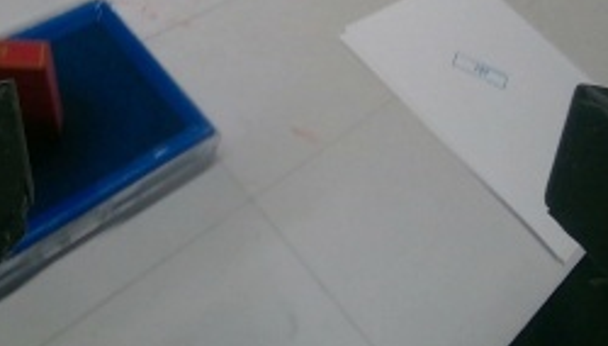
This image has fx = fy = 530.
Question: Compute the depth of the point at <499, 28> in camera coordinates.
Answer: I'd say 12.1 inches.

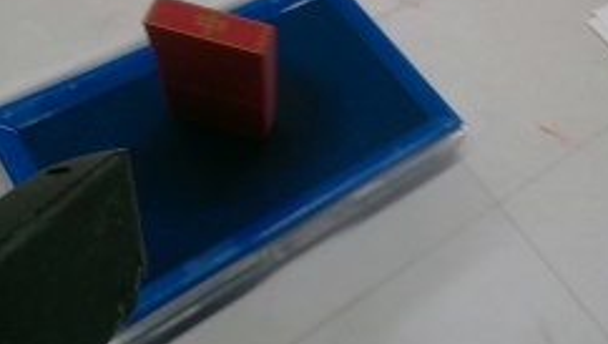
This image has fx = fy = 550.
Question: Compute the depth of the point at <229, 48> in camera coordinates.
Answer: I'd say 6.1 inches.

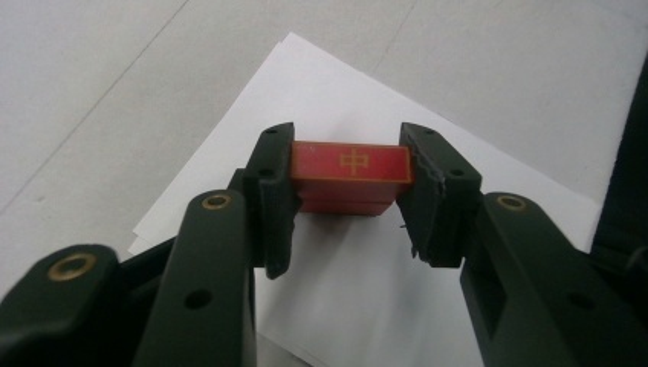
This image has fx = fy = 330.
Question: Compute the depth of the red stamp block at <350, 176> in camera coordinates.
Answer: I'd say 3.3 inches.

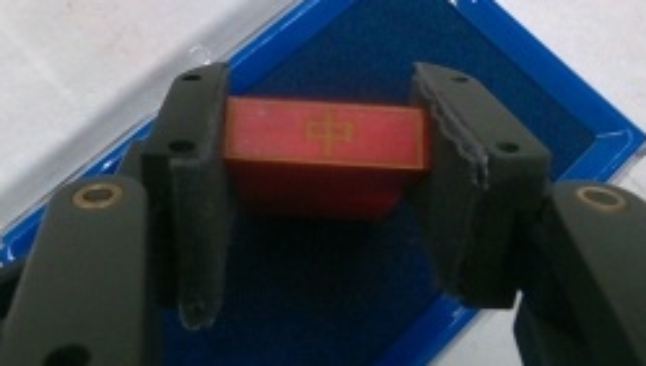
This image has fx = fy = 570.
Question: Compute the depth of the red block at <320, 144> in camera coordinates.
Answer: I'd say 3.9 inches.

